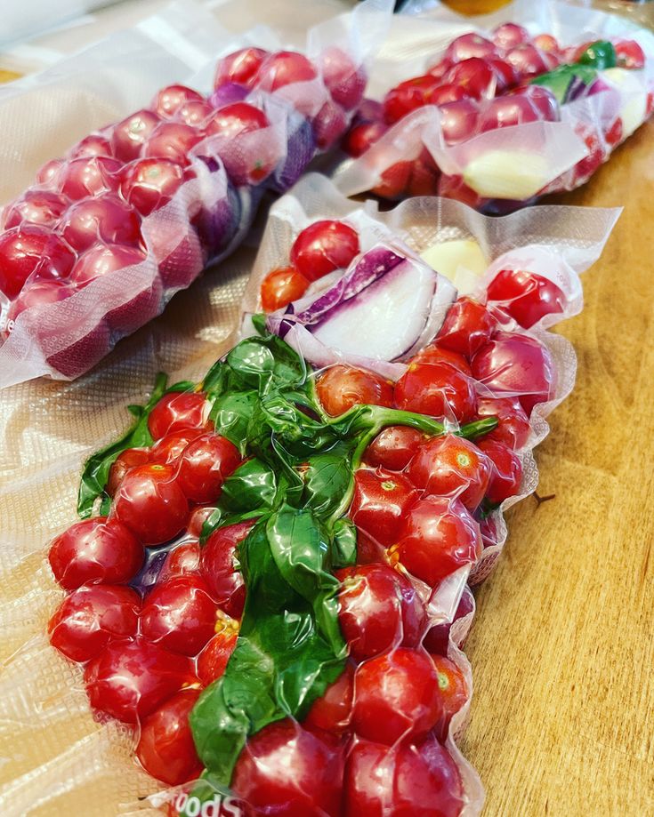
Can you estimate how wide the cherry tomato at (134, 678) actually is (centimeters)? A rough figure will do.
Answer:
Probably around 3 centimeters.
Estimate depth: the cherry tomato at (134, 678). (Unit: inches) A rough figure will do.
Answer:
10 inches or so.
